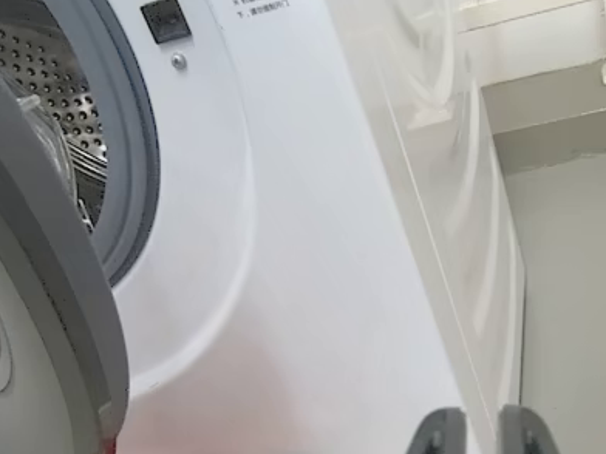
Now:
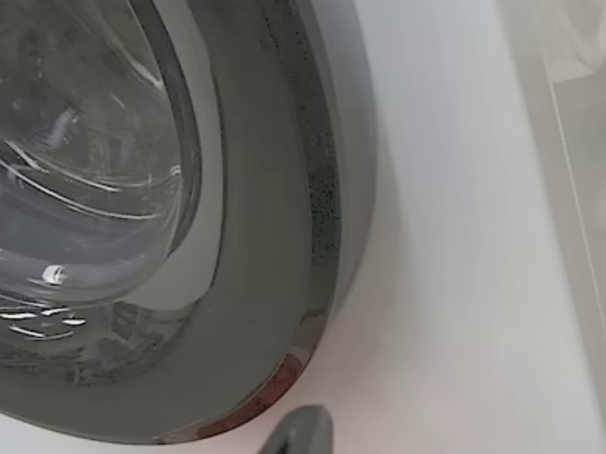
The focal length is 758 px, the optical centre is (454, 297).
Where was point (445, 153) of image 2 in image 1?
[311, 176]
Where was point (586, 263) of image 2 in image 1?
[435, 264]
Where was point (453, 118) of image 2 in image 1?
[316, 147]
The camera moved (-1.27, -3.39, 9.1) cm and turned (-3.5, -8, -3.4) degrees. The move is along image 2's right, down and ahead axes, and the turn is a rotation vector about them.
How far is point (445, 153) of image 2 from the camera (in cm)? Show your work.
Match in image 1: (311, 176)
Lens distortion: small
Corrected for the turn = (311, 176) rotated by (3.5, 8, 3.4) degrees = (426, 125)
Shift in y = 125 - 153 = -28 px
Pixels from centre = 125 - 297 = -172 px
Depth = (focal length * move down - pixels from centre * move ahead) / shift = (758 * (-3.39) - (-172) * 9.1) / (-28) = (-2569.62 - (-1565.2)) / (-28) = -1004.42 / (-28) = 35.9 cm
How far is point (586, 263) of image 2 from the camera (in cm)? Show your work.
Match in image 1: (435, 264)
Lens distortion: small
Corrected for the turn = (435, 264) rotated by (3.5, 8, 3.4) degrees = (545, 219)
Shift in y = 219 - 263 = -44 px
Pixels from centre = 219 - 297 = -78 px
Depth = (focal length * move down - pixels from centre * move ahead) / shift = (758 * (-3.39) - (-78) * 9.1) / (-44) = (-2569.62 - (-709.8)) / (-44) = -1859.82 / (-44) = 42.3 cm
